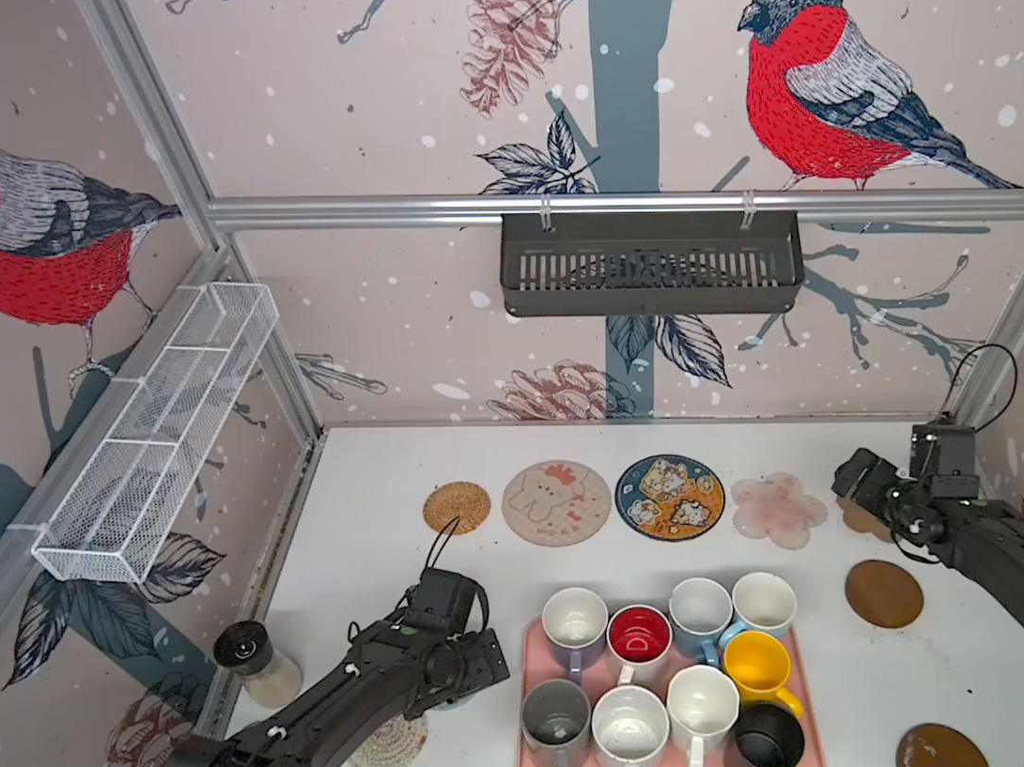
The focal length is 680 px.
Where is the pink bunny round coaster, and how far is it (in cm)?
(556, 503), 111.7 cm
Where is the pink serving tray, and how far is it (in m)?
(746, 733), 0.860 m
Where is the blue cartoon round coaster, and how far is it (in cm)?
(674, 496), 112.6 cm
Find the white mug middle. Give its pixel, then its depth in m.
(703, 706), 0.886 m
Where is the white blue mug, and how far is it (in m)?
(764, 602), 0.920 m
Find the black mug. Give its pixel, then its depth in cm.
(764, 749), 84.8 cm
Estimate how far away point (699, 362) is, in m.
1.203
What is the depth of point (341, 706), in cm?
53.5
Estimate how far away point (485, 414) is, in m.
1.264
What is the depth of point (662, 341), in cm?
116.2
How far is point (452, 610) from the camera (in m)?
0.731
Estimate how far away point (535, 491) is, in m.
1.138
